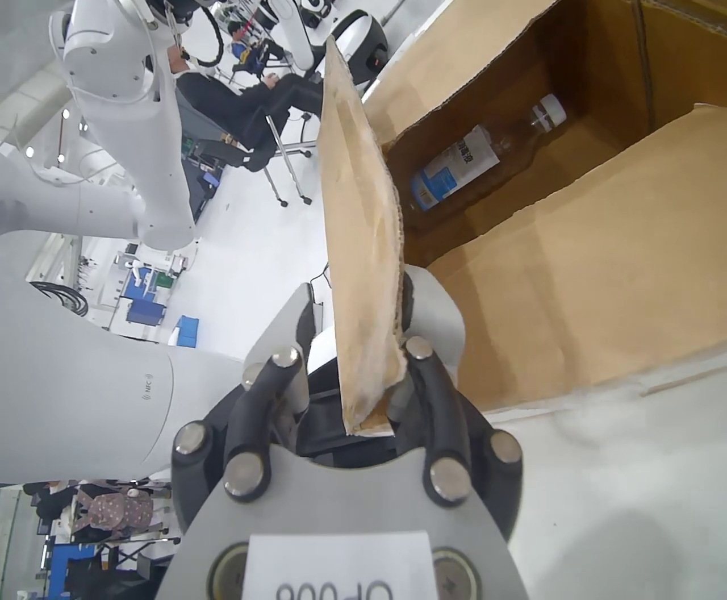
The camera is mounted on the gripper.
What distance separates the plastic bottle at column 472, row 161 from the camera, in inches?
10 inches.
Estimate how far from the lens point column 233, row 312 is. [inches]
101 inches.
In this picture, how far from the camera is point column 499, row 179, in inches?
12 inches.
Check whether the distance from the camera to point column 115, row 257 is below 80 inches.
No.
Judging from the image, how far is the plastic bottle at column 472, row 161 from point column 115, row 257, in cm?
506 centimetres.
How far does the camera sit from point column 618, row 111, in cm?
21 centimetres.
